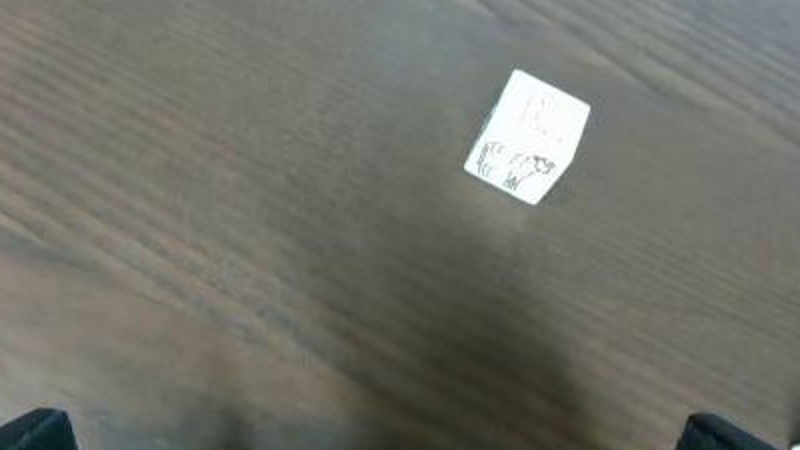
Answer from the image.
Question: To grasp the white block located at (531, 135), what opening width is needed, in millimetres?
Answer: 31 millimetres

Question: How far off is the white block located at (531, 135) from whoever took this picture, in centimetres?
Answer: 21.8 centimetres

